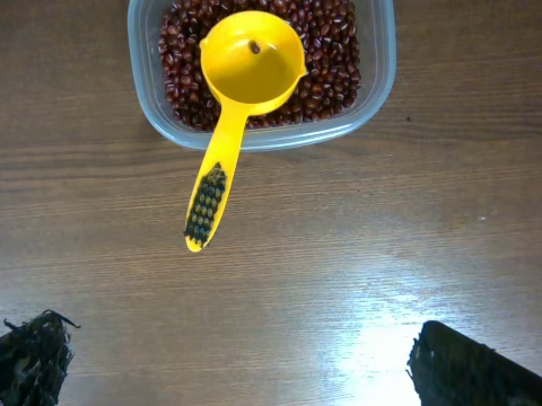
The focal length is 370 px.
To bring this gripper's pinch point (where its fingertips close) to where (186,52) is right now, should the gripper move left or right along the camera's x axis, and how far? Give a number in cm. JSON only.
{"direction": "left", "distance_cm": 5.0}

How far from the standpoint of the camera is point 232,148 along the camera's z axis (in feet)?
0.73

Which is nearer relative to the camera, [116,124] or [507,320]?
[116,124]

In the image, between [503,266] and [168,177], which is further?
[503,266]

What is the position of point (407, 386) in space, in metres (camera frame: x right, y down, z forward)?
(0.122, 0.166, 0.340)

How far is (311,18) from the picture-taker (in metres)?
0.25

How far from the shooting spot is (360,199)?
31.3 cm

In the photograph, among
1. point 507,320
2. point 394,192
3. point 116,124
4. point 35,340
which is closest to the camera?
point 35,340

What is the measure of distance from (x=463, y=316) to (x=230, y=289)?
0.674 feet

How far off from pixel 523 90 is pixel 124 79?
0.32m

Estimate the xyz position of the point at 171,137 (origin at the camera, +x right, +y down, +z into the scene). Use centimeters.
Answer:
(-6.3, -4.2, 22.6)

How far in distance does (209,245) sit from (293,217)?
75mm

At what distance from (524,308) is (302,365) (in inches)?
7.90

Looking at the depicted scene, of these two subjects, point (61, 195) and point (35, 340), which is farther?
point (61, 195)

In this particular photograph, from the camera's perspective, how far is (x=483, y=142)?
0.31 m

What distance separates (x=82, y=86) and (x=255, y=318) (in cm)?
24.5

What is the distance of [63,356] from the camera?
91 mm

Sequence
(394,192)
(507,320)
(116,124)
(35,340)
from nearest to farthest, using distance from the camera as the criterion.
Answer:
(35,340) < (116,124) < (394,192) < (507,320)

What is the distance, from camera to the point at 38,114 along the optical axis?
289 millimetres

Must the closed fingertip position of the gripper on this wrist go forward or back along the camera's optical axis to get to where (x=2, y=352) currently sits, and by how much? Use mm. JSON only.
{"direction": "back", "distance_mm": 27}

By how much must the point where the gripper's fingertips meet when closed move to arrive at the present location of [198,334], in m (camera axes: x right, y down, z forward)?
(-0.058, 0.083, 0.228)

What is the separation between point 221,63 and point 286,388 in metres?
0.28

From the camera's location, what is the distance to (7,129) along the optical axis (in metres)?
0.29

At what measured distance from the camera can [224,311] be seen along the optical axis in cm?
32.1

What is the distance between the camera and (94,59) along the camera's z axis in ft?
0.94

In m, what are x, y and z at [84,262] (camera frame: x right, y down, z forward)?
(-0.163, 0.052, 0.308)

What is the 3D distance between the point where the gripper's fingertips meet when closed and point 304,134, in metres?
0.16
